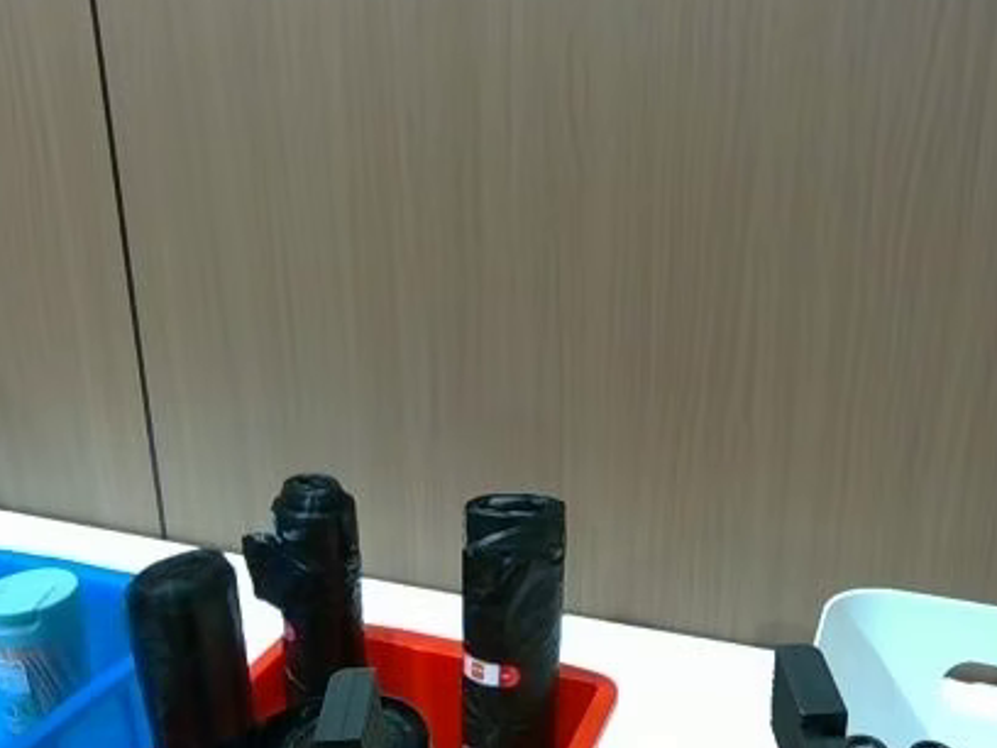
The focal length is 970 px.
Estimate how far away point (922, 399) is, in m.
0.54
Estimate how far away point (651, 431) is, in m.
0.60
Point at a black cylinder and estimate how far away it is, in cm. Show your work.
Pixel: (514, 556)
Edges: (465, 669), (555, 669)
Span in the image = 555 − 465 = 90 px
Real span ≈ 4.1 cm
Depth = focal length × real span / span in the image = 970 × 4.1 / 90 = 44.2 cm
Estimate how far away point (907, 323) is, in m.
0.53
